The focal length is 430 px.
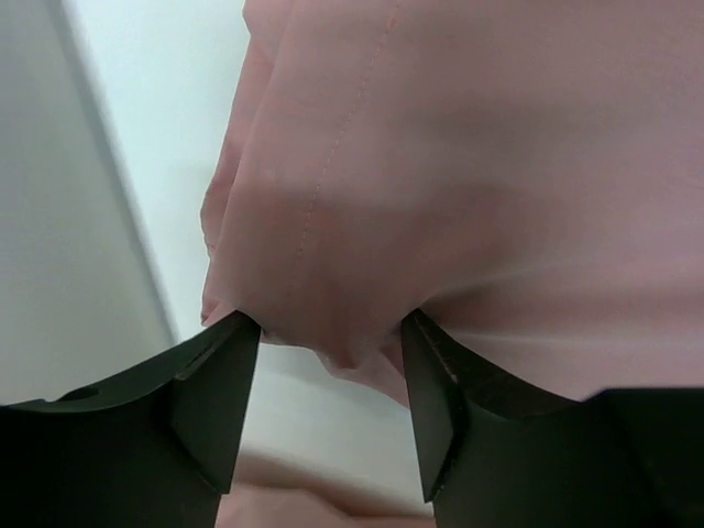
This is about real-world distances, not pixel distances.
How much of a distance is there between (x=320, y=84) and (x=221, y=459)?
98mm

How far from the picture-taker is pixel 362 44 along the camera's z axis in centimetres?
9.8

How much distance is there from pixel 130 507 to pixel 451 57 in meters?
0.105

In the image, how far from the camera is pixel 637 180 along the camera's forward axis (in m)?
0.095

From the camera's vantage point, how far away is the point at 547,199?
10.4 cm

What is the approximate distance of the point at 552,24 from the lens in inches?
3.27

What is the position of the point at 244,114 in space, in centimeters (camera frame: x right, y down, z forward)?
(-2.9, -4.5, 12.6)

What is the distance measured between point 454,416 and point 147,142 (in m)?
0.138

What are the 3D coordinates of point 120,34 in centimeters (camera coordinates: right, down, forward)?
(-6.9, -7.3, 13.3)

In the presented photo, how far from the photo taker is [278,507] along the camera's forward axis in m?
0.250

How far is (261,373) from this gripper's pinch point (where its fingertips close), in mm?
70

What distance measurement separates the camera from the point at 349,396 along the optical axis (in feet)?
0.594

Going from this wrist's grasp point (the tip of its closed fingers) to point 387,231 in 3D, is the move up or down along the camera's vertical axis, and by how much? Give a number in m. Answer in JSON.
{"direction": "up", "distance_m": 0.026}

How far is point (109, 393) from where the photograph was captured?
0.245 ft

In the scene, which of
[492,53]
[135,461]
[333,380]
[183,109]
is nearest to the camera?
[135,461]

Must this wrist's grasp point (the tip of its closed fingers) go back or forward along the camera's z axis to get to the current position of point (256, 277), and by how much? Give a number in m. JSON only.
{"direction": "back", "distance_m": 0.027}

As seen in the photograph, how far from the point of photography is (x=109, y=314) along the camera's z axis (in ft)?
0.739

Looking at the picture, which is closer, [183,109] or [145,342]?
[183,109]

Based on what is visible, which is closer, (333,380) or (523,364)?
(523,364)

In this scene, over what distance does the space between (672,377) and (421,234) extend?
83mm

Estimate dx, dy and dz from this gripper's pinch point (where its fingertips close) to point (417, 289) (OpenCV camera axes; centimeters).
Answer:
(2.6, -1.1, -2.7)

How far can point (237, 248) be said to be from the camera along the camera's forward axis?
0.121m

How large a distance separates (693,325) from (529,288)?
4.0cm

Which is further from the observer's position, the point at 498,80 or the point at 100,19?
the point at 100,19

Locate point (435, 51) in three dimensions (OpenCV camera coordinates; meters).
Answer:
(0.020, -0.047, 0.093)

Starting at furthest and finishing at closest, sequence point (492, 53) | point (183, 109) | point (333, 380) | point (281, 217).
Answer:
point (333, 380) → point (183, 109) → point (281, 217) → point (492, 53)

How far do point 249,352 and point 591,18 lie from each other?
0.400 feet
